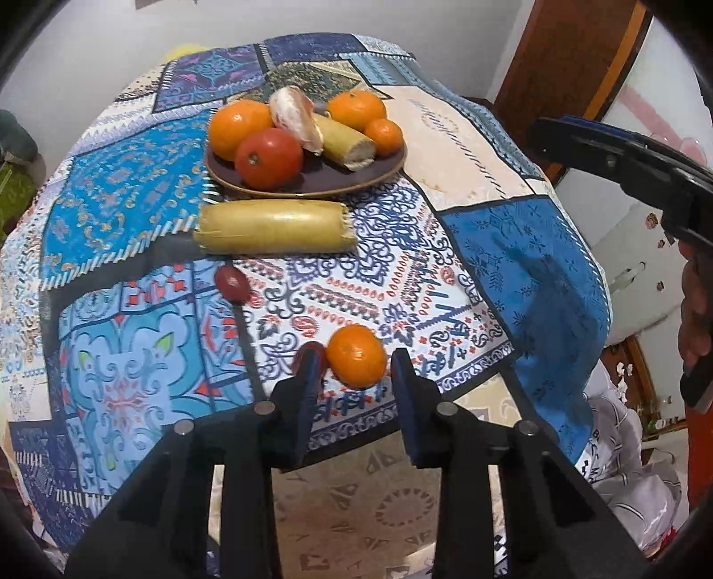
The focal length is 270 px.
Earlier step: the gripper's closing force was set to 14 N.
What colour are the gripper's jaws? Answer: The gripper's jaws are black.
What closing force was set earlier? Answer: The closing force was set to 14 N.
check: width of the loose orange located at (x=355, y=355) < 5 centimetres? Answer: yep
Can you measure the table located at (x=445, y=285) to the loose orange located at (x=355, y=355)? Answer: around 9.2 centimetres
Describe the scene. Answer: A table is covered with a patterned patchwork cloth, and a plate of fruit sits towards the back. More items lie loose on the cloth, including a yellowish cylinder and an orange fruit near the gripper's jaws. Another black device is held by a hand at the right.
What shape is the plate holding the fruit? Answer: The plate is round.
